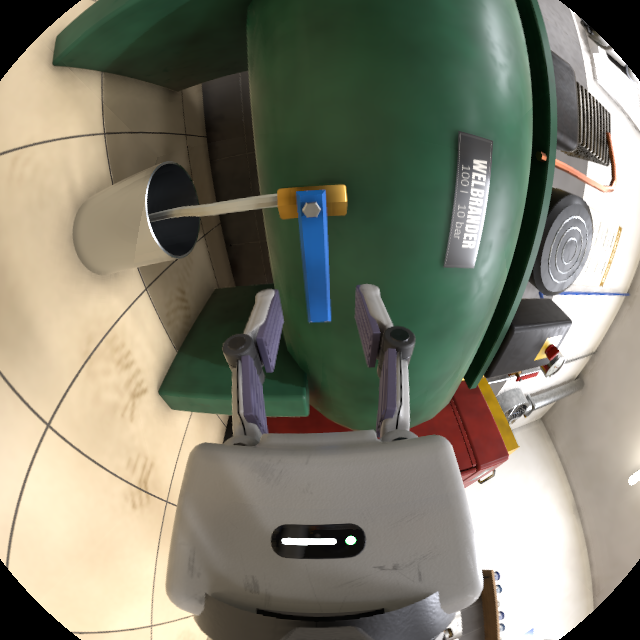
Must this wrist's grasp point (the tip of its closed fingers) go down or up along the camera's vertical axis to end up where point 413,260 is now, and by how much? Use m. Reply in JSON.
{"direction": "up", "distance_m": 0.050}

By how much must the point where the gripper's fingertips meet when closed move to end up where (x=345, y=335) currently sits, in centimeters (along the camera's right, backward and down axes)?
(3.0, -13.6, 1.9)

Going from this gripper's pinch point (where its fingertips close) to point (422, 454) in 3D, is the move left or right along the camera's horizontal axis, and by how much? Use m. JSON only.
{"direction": "right", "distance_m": 0.025}

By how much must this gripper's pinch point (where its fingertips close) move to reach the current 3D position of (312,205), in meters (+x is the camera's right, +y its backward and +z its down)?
(-0.003, 0.019, -0.059)

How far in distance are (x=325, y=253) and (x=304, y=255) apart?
1.3 cm

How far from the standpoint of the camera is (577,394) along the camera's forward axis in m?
1.36

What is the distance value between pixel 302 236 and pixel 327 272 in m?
0.03

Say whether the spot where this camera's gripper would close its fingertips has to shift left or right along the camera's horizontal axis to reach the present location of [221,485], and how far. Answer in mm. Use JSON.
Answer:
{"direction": "left", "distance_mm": 22}

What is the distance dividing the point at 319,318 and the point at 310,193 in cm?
8.4

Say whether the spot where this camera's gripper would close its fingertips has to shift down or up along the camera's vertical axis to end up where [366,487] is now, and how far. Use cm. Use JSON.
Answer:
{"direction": "down", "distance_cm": 3.8}

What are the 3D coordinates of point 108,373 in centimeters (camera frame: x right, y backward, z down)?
(-29.6, -23.9, 7.5)

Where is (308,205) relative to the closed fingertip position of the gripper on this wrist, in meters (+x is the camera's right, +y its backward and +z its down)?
(-0.005, 0.019, -0.059)

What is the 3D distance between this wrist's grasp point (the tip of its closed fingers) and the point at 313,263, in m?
0.03

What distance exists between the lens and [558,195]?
20.8 centimetres

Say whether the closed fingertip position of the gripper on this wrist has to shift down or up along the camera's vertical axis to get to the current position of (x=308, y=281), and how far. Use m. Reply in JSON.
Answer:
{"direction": "up", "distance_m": 0.022}

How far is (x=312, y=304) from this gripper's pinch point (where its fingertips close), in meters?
0.03

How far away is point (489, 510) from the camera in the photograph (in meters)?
1.29

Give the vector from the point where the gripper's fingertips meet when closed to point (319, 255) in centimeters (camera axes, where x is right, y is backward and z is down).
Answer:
(0.1, -0.3, -3.6)

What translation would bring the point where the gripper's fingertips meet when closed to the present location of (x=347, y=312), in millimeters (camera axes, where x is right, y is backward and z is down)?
(30, -116, -6)

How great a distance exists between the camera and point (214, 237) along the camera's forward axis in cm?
62.2
